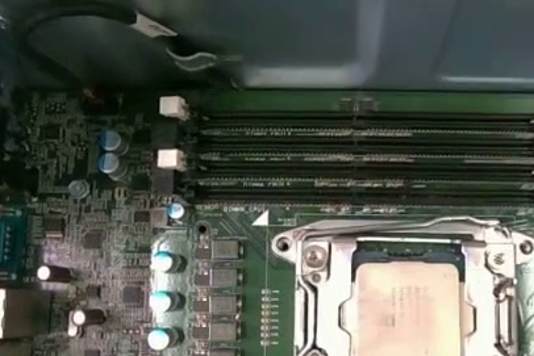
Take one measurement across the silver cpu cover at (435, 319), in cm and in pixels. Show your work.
Physical span: about 8.3 cm
Endpoints: (295, 319), (517, 319)
Apparent span = 517 - 295 = 222 px
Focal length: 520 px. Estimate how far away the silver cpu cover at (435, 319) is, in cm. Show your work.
Distance from the camera = focal length * physical span / apparent span = 520 * 8.3 / 222 = 19.4 cm
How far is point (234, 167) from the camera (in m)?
0.20
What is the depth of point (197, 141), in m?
0.20
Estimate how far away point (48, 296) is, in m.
0.20
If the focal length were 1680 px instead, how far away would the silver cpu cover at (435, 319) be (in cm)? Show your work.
Distance from the camera = focal length * physical span / apparent span = 1680 * 8.3 / 222 = 62.8 cm
